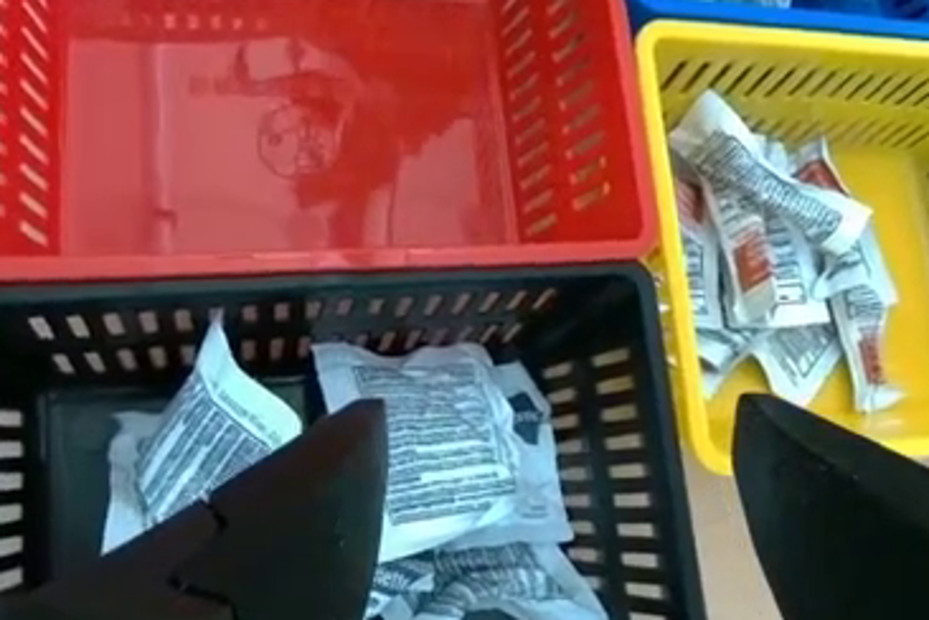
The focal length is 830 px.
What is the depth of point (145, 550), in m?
0.065
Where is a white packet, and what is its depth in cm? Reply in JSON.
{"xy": [450, 417], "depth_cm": 19.5}
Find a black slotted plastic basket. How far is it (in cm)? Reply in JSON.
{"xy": [21, 359], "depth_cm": 17.6}
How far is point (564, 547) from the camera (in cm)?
21.5
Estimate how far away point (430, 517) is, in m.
0.183
